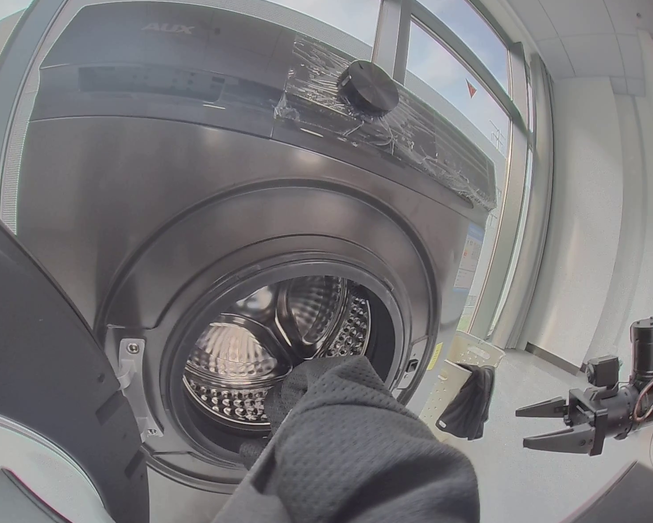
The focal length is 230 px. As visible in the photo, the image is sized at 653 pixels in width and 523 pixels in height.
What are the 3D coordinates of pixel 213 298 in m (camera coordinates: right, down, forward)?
(-0.098, 0.031, 0.185)

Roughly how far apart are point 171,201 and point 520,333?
2594mm

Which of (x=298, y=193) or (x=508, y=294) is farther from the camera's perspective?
(x=508, y=294)

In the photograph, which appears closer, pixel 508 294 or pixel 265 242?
pixel 265 242

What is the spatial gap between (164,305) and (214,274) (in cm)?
5.3

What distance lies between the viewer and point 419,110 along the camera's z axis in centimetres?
24.5

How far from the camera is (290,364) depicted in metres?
0.58

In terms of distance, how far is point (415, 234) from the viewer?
0.910 feet

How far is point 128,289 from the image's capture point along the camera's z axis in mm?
150

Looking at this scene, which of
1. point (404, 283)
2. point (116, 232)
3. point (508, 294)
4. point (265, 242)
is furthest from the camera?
point (508, 294)

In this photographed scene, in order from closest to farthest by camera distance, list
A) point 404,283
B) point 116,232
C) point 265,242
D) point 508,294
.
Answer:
point 116,232
point 265,242
point 404,283
point 508,294

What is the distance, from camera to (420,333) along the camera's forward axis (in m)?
0.34

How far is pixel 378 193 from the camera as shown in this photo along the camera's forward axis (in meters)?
0.24

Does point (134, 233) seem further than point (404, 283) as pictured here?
No

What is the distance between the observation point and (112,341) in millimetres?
148

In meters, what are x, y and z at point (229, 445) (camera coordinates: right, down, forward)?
(-0.135, 0.256, 0.245)

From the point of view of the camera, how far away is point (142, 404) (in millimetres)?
165

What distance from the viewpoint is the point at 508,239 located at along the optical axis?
1.65 metres

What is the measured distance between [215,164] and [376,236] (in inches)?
6.97

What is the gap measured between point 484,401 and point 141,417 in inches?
32.70

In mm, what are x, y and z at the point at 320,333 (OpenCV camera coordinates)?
(-17, 204, 630)

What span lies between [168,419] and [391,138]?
0.38 m

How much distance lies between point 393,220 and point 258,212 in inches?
5.87
